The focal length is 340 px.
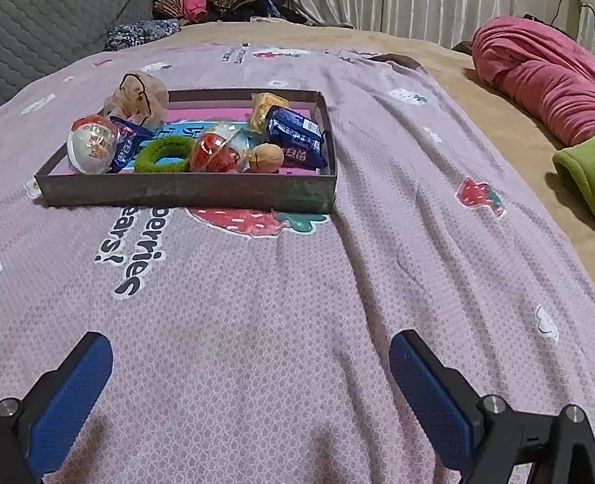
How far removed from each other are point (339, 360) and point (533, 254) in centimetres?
21.7

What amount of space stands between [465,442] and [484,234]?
0.242 m

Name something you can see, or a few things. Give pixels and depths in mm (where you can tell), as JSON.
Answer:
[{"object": "beige pouch", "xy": [136, 96], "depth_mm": 373}, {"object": "blue snack packet", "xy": [297, 137], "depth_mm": 318}, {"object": "shallow dark tray", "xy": [185, 192], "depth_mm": 279}, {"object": "walnut", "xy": [266, 157], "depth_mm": 303}, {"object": "green fuzzy ring", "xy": [162, 156]}]

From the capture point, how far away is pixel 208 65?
609 mm

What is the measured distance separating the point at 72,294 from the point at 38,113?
0.490 metres

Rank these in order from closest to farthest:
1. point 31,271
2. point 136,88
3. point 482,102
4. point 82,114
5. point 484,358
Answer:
point 484,358, point 31,271, point 136,88, point 82,114, point 482,102

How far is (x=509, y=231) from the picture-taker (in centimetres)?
27.1

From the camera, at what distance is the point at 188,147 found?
12.97 inches

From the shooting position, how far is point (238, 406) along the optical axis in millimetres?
148

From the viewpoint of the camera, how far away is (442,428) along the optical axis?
2.94 inches

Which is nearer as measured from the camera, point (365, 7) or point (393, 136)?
point (393, 136)

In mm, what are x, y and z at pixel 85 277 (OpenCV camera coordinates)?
(-152, 26, 207)

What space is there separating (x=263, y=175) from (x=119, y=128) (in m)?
0.203

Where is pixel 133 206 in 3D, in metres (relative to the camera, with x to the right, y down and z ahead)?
(-0.153, -0.034, 0.288)

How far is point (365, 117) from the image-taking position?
0.437 meters

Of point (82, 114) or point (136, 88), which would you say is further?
point (82, 114)

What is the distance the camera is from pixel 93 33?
0.898m

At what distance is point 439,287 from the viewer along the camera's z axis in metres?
0.216
